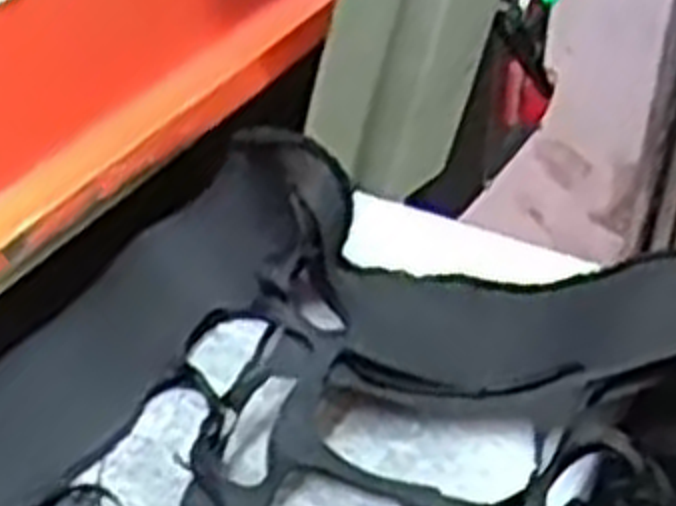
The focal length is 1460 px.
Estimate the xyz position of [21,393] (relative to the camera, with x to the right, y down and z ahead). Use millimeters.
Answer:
(-162, 72, 754)

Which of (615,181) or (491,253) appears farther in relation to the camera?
(615,181)

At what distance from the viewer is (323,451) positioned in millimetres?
676

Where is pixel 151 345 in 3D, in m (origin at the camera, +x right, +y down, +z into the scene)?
(-0.095, 0.047, 0.750)

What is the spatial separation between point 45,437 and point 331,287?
0.17m

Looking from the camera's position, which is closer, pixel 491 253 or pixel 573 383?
pixel 573 383

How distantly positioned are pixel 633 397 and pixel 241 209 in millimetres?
238

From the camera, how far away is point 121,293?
802 mm

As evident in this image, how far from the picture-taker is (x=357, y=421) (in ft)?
2.33

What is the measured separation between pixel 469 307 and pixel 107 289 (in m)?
0.20

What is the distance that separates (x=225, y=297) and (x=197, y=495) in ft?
0.48

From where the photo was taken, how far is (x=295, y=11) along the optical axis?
898 millimetres

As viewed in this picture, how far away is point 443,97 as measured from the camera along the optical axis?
1.02 metres

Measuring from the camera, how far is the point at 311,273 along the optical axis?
2.551ft

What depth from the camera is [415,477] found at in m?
0.69

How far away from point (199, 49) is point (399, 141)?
208 millimetres

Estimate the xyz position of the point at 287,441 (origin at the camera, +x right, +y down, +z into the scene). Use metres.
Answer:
(-0.024, 0.089, 0.690)

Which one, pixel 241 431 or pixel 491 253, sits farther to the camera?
pixel 491 253

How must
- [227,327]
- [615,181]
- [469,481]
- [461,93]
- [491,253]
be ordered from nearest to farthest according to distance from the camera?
[469,481] < [227,327] < [491,253] < [461,93] < [615,181]

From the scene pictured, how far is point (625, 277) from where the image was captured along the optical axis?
755mm

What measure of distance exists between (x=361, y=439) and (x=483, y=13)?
39.7 centimetres

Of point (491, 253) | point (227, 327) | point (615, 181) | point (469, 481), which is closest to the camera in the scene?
point (469, 481)

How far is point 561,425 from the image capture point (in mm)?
694
